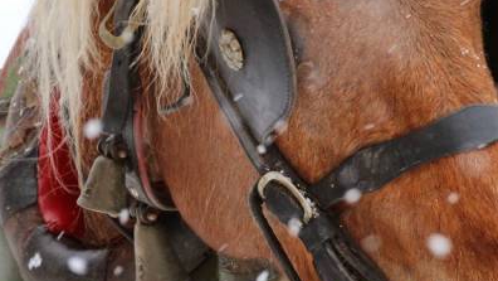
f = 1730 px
Quick one: depth of pixel x=387, y=38?
A. 4.63 m
B. 3.10 m
C. 1.39 m
D. 2.08 m
Answer:
C. 1.39 m
Camera-wise, the sleigh bell @ x=156, y=258 or pixel x=414, y=83, which is closer?
A. the sleigh bell @ x=156, y=258
B. pixel x=414, y=83
Answer:
B. pixel x=414, y=83
distance camera pixel x=371, y=193
A. 0.81 m
B. 1.39 m
Answer:
B. 1.39 m
Next, the distance between the metal ring @ x=292, y=192 and the sleigh bell @ x=156, y=258.
A. 0.46 m
B. 0.92 m
C. 0.11 m
D. 0.23 m
Answer:
D. 0.23 m
Judge whether the metal ring @ x=292, y=192 lies more than 1.1 m away from the camera.
A. No
B. Yes
Answer:
B. Yes
